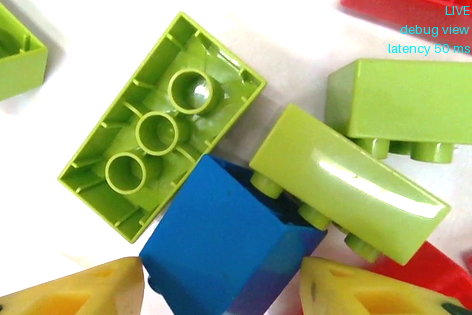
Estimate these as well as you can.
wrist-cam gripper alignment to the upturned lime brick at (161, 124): Left 2.0 centimetres / up 3.6 centimetres
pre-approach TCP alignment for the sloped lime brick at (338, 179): Right 2.8 centimetres / up 3.5 centimetres
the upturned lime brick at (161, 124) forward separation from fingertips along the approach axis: 3.0 centimetres
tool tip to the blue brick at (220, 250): 1.6 centimetres
